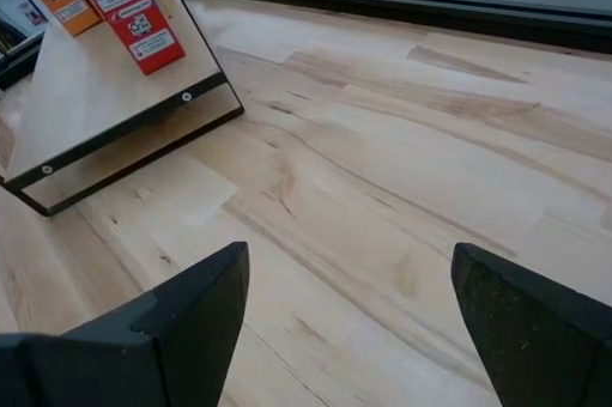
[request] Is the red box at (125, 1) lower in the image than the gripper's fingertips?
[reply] No.
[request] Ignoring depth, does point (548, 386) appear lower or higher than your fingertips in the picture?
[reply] In the picture, point (548, 386) appears lower than the fingertips.
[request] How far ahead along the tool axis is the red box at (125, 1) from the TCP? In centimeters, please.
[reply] 26.6 cm along the approach axis.
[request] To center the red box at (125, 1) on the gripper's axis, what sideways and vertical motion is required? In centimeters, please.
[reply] It's 17.5 cm to the left and 9.3 cm up.
